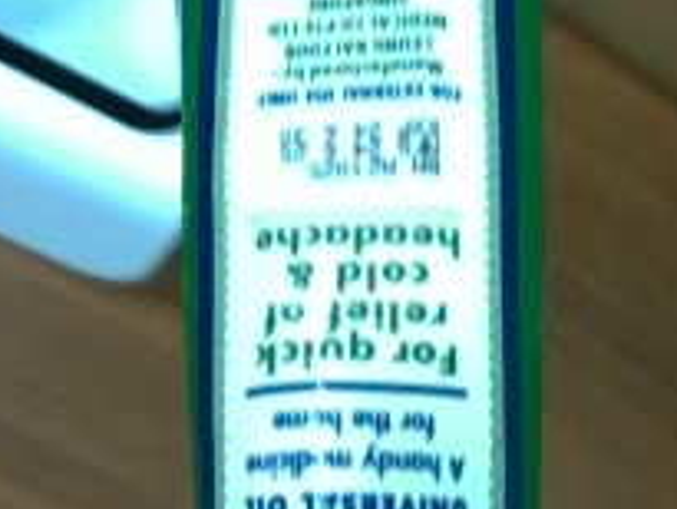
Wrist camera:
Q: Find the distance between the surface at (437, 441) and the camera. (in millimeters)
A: 75 mm.
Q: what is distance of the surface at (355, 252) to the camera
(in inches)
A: 3.1 in.
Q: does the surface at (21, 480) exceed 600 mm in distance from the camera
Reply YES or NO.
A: NO.
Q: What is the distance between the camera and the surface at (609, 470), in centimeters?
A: 37.2 cm.
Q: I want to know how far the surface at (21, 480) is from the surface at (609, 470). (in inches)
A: 7.7 in.
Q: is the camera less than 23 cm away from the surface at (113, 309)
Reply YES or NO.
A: NO.
